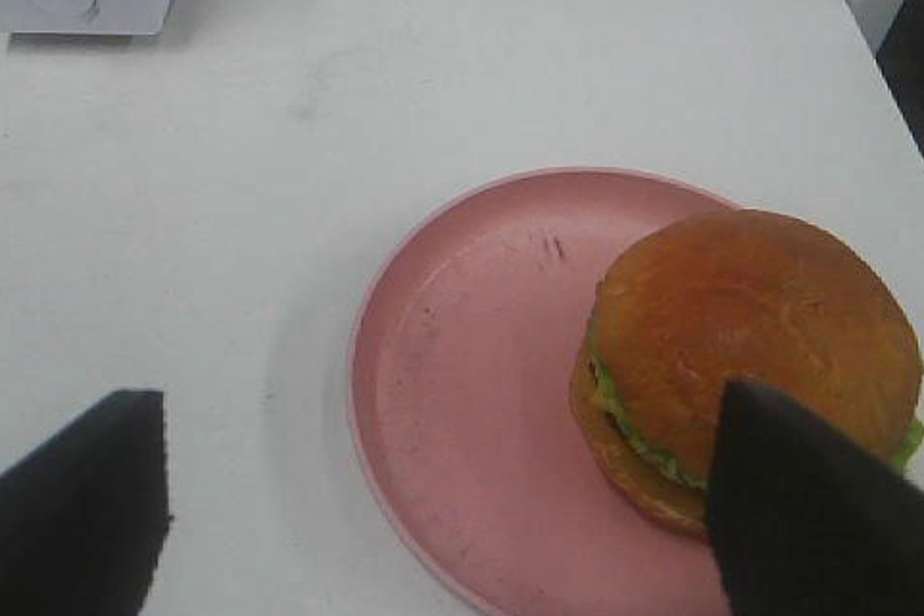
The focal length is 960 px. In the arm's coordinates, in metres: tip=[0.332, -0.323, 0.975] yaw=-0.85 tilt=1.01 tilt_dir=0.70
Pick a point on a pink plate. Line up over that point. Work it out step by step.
Pink plate: pixel (469, 438)
Where the gripper would land: below the image
Error right in the image ~ 0.024 m
Error up in the image ~ 0.108 m
Image right, in the arm's axes = (cos(yaw), sin(yaw)) = (cos(-0.85), sin(-0.85)) = (0.660, -0.751)
Image up, in the arm's axes = (-sin(yaw), cos(yaw)) = (0.751, 0.660)
Move = error right * image right + error up * image up = 0.024 * (0.660, -0.751) + 0.108 * (0.751, 0.660) = (0.097, 0.053) m
Goal = tip + move = (0.332, -0.323) + (0.097, 0.053) = (0.429, -0.270) m
Distance to move = sqrt(0.097**2 + 0.053**2) = 0.111 m
Lined up before the move (within 0.02 m)? 0.111 >= 0.02, so no
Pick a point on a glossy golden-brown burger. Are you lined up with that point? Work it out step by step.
Glossy golden-brown burger: pixel (748, 361)
Where the gripper would land: below the image
Error right in the image ~ 0.104 m
Error up in the image ~ 0.094 m
Image right, in the arm's axes = (cos(yaw), sin(yaw)) = (cos(-0.85), sin(-0.85)) = (0.660, -0.751)
Image up, in the arm's axes = (-sin(yaw), cos(yaw)) = (0.751, 0.660)
Move = error right * image right + error up * image up = 0.104 * (0.660, -0.751) + 0.094 * (0.751, 0.660) = (0.139, -0.016) m
Goal = tip + move = (0.332, -0.323) + (0.139, -0.016) = (0.471, -0.339) m
Distance to move = sqrt(0.139**2 + (-0.016)**2) = 0.140 m
Lined up (within 0.02 m)? 0.140 >= 0.02, so no
